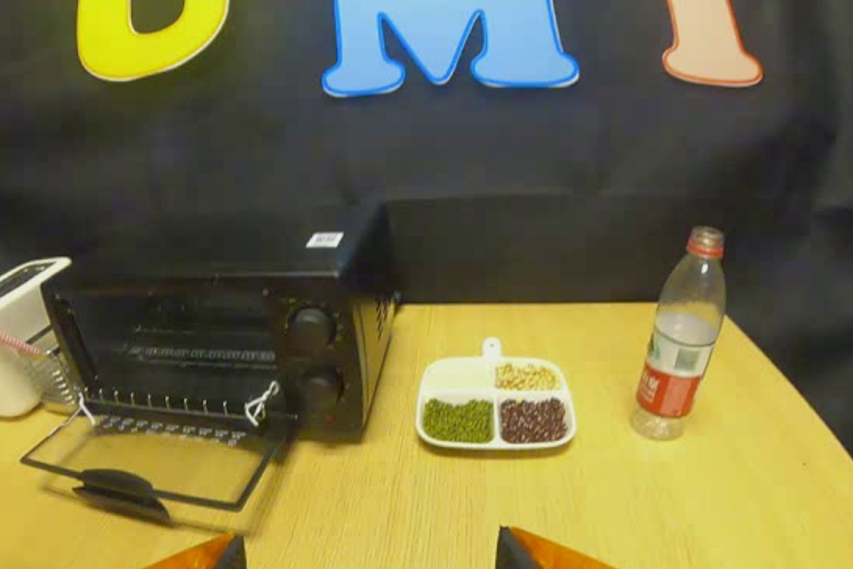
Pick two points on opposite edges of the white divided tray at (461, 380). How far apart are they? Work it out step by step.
True size ≈ 15.9 cm
Edges: (417, 393), (569, 393)
Size in pixels = 569 - 417 = 152 px
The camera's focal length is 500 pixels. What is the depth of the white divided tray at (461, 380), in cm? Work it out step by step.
Distance = focal length × true size / size in pixels = 500 × 15.9 / 152 = 52.3 cm
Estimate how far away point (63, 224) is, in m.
0.690
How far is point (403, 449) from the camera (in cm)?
45.4
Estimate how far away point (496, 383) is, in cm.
51.4
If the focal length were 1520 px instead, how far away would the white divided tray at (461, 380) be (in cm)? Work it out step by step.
Distance = focal length × true size / size in pixels = 1520 × 15.9 / 152 = 159.0 cm
